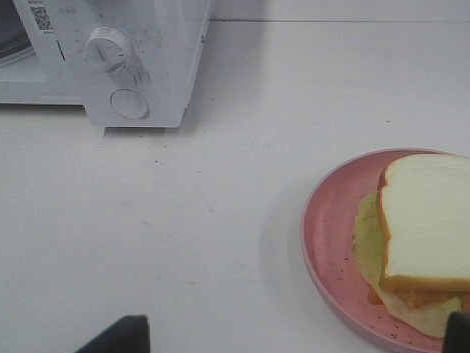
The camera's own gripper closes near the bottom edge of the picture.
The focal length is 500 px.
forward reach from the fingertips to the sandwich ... 23.9 cm
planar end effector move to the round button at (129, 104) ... Left: 15.7 cm and up: 0.3 cm
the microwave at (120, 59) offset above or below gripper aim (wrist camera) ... Up: 4.7 cm
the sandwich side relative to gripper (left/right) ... Right
